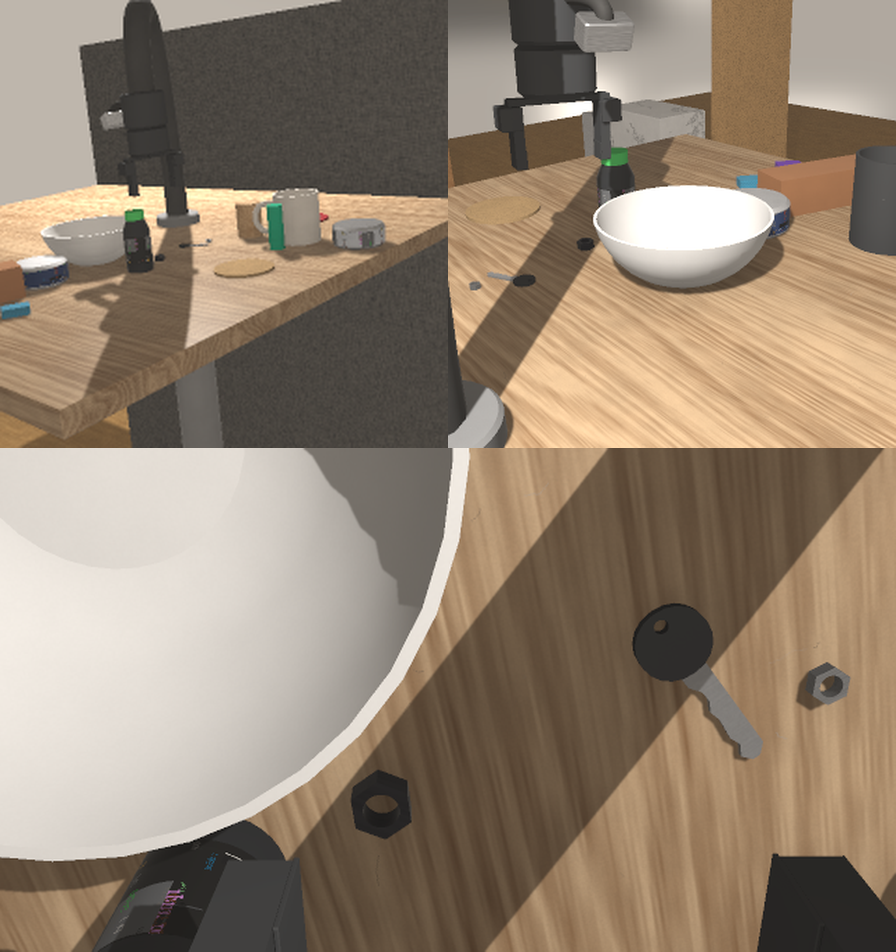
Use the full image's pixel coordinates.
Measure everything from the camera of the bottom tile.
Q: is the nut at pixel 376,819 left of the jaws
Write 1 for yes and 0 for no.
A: 1
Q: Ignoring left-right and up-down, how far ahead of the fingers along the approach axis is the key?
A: 10.8 centimeters
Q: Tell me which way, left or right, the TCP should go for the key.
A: Right
